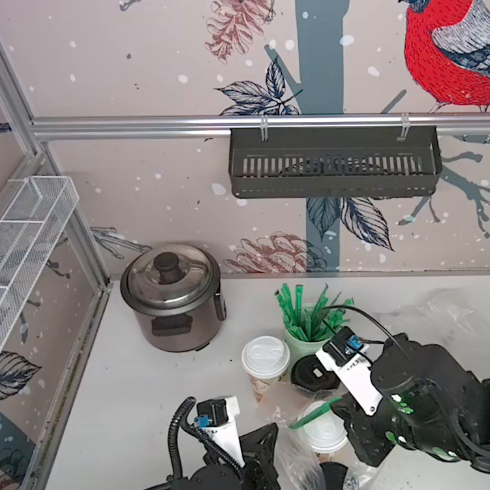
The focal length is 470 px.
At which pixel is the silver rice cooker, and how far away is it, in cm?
(176, 301), 94.5 cm
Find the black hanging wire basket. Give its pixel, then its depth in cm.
(267, 162), 96.1 cm
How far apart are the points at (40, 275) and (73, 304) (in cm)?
40.2
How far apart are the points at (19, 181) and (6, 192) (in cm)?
3.7
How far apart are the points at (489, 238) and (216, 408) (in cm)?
89.4
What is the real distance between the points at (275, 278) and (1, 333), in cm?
69.3
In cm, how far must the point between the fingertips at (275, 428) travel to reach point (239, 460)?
9.9
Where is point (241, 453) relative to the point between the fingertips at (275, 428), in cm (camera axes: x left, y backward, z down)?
3.8, 10.0, 0.9
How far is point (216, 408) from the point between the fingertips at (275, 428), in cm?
14.1
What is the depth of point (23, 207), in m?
0.903
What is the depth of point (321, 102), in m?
0.947
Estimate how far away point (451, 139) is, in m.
1.009
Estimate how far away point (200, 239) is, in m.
1.201
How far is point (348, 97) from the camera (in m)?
0.947
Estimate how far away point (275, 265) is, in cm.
126.7
